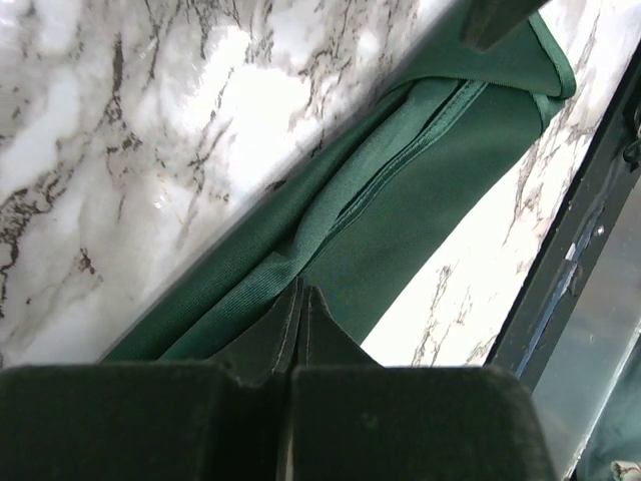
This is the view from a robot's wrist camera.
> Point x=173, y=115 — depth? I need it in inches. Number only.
4
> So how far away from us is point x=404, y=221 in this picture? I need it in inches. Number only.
7
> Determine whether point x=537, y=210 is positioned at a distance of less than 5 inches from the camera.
Nope
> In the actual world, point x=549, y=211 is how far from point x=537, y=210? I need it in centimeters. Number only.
2
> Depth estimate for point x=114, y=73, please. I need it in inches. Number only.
4
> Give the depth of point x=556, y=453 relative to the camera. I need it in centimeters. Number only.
56
